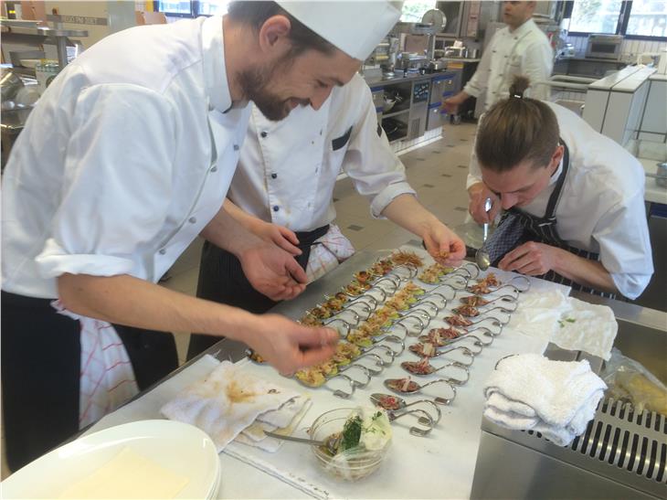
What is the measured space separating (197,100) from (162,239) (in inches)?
11.4

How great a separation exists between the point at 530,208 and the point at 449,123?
768 centimetres

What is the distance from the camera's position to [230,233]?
1.29 metres

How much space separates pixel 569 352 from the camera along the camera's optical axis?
3.95 feet

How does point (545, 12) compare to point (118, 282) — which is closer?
point (118, 282)

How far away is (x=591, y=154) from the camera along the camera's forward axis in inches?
62.6

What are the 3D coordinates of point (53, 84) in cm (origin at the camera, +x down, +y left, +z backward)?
(-28, 48, -88)

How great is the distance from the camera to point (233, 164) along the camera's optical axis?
115cm

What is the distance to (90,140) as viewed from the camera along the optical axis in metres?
0.78

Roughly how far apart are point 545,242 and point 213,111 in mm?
1304

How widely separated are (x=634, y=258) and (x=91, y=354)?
4.88 ft

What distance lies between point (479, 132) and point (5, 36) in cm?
527

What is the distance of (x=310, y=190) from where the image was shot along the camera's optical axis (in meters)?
1.54

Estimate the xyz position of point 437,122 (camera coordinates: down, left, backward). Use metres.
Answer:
(-1.84, -1.50, -7.40)

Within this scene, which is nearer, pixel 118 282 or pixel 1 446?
pixel 118 282

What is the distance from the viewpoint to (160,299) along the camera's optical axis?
806 mm

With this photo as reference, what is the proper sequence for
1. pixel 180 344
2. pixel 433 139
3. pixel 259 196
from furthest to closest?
pixel 433 139 > pixel 180 344 > pixel 259 196

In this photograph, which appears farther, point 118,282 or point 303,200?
point 303,200

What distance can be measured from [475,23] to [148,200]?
30.0 feet

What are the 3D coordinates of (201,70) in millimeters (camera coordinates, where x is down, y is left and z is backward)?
(-314, 231, -896)

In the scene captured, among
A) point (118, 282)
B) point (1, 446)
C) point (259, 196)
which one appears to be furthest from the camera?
point (1, 446)

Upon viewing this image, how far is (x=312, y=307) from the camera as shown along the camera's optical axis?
137 cm

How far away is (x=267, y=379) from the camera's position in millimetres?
1056
